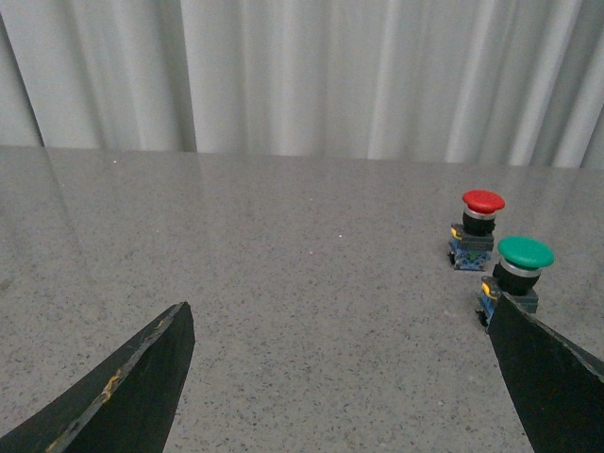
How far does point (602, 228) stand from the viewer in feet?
1.529

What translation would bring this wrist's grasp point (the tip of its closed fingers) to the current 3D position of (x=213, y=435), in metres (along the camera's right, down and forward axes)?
(-0.062, 0.101, 0.124)

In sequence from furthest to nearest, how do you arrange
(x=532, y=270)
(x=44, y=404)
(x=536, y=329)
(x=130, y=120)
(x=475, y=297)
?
(x=130, y=120) → (x=475, y=297) → (x=532, y=270) → (x=44, y=404) → (x=536, y=329)

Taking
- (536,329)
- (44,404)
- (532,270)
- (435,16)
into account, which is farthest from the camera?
(435,16)

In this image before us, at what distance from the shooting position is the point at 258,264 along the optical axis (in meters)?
0.389

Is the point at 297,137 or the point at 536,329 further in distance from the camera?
the point at 297,137

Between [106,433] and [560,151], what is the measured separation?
0.813 meters

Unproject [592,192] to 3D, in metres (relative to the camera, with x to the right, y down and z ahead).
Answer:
(0.447, -0.062, 0.574)

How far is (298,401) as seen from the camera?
24.7 centimetres

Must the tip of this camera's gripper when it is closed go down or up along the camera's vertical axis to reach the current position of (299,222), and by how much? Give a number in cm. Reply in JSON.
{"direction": "up", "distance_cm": 3.4}

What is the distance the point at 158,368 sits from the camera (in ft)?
0.260

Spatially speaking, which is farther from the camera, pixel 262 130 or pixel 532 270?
pixel 262 130

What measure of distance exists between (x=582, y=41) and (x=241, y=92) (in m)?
0.564

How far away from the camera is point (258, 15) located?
602 millimetres

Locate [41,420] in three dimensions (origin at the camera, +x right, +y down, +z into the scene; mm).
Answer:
(-43, 31, 61)

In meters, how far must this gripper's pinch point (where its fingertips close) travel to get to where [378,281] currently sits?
0.272

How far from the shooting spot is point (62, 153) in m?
0.709

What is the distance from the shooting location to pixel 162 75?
0.649 meters

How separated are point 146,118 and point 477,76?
1.870 feet

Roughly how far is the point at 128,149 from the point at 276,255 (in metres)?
0.494

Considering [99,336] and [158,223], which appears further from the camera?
[158,223]

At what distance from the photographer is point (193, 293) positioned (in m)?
0.345

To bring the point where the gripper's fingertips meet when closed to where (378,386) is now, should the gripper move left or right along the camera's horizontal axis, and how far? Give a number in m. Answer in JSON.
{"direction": "right", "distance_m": 0.044}

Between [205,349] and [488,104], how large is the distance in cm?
61.1

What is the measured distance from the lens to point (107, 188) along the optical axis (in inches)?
22.13

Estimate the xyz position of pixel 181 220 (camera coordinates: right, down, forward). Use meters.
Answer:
(-0.151, -0.015, 0.472)

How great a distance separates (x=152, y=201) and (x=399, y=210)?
340mm
